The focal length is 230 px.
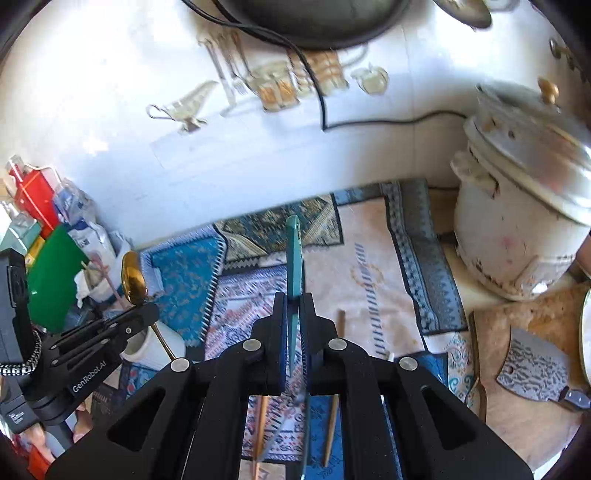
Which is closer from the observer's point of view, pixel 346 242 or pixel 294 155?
pixel 294 155

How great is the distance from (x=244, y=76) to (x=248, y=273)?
335 mm

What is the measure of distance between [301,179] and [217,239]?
228mm

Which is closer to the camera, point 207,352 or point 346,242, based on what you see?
point 207,352

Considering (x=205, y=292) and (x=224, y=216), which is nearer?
(x=205, y=292)

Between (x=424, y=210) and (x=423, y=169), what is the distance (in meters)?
0.08

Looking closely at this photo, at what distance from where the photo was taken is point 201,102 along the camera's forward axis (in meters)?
0.28

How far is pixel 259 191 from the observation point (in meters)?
0.41

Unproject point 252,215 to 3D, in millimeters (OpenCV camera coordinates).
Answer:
(-69, -54, 428)

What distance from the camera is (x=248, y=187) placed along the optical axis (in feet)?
1.31

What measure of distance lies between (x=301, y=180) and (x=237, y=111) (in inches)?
6.35

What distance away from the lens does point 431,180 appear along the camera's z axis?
354 mm

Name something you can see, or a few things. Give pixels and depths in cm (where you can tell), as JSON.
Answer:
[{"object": "spoon", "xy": [132, 274], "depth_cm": 16.0}, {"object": "white rice cooker", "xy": [517, 229]}, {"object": "teal utensil", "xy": [294, 255]}, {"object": "cleaver", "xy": [535, 365]}]

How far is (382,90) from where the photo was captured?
0.25 metres

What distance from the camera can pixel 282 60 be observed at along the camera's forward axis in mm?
232

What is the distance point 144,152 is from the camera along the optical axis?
0.34 metres

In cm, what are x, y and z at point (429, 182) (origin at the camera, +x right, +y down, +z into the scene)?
(26.2, -11.4, 35.9)

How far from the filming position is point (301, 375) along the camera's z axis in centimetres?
27.5
